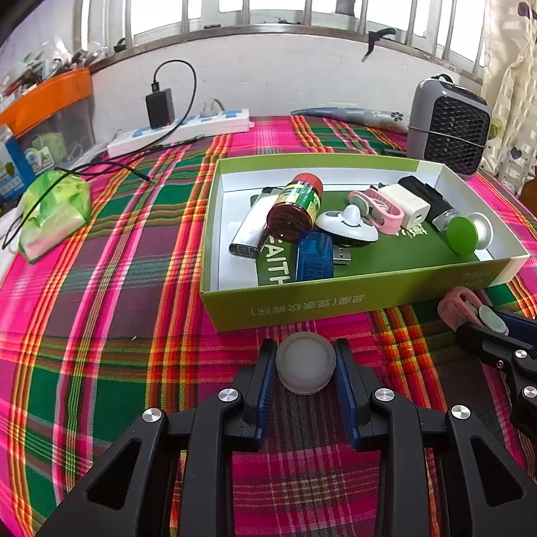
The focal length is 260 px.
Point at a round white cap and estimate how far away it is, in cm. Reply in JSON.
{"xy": [306, 369], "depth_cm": 11.1}
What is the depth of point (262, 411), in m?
0.074
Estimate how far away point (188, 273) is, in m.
0.158
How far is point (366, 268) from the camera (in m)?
0.168
